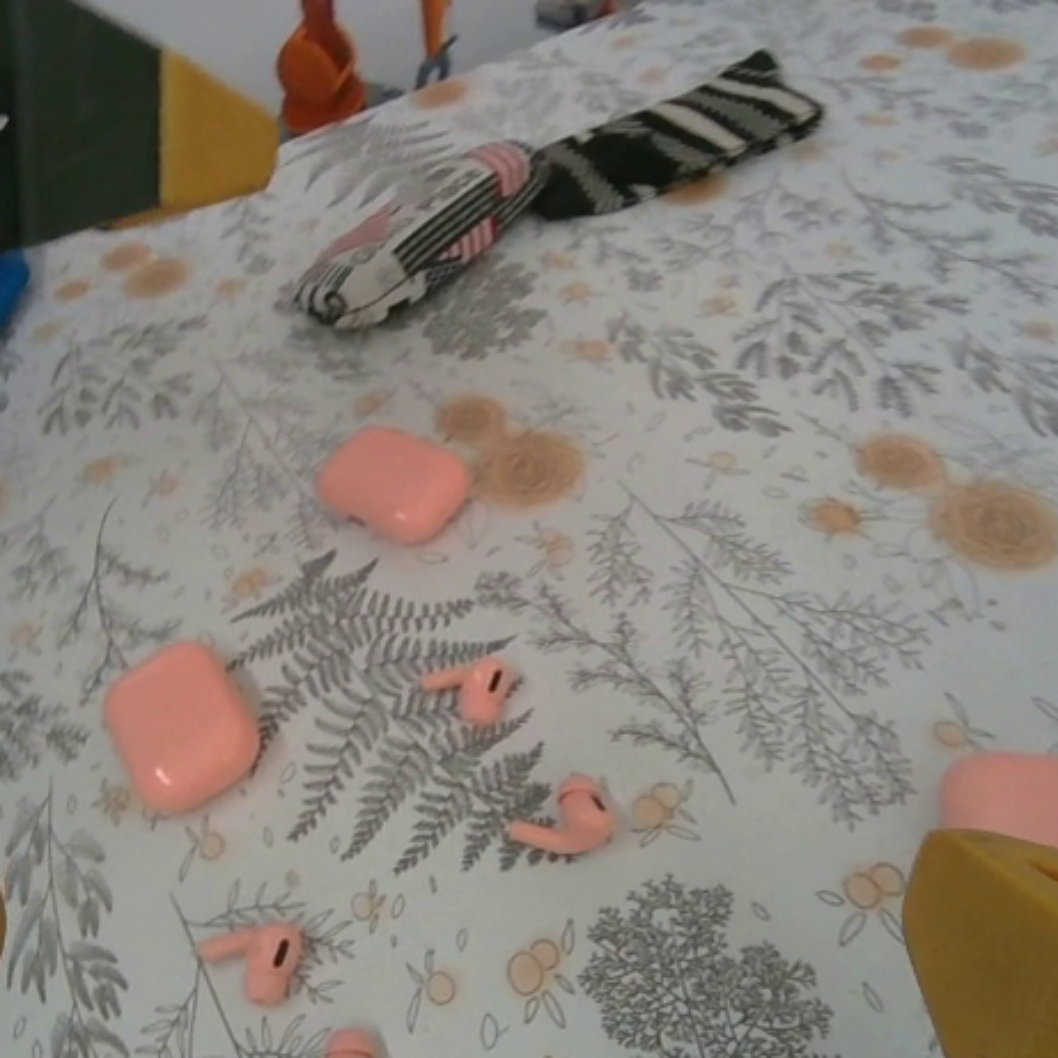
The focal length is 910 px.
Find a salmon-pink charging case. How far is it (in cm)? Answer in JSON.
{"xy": [391, 480], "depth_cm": 35.7}
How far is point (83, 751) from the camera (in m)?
0.327
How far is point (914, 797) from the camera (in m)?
0.263
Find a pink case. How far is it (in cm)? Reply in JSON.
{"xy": [177, 717], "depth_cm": 30.6}
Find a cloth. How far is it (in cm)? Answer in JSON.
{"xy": [744, 113], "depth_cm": 50.0}
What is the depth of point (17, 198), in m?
0.220
